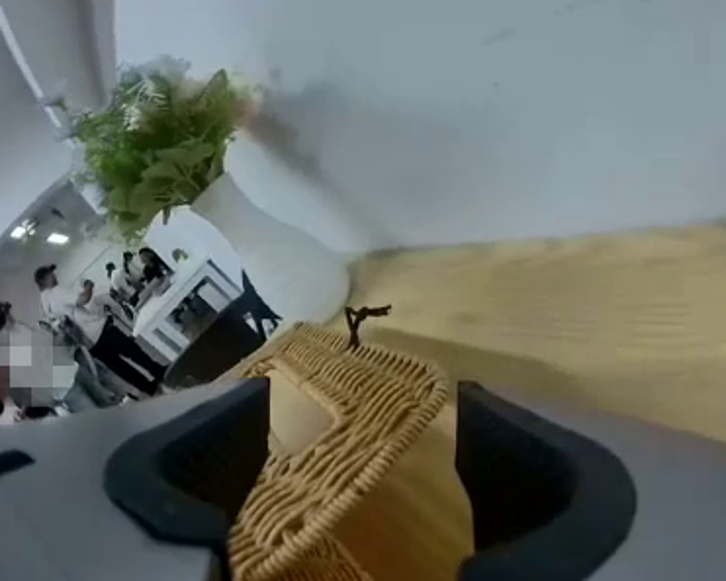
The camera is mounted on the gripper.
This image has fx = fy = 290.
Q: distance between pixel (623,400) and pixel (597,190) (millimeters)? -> 130
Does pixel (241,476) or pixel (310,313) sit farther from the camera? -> pixel (310,313)
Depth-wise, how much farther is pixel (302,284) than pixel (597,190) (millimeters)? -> 160
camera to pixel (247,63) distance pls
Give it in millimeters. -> 240
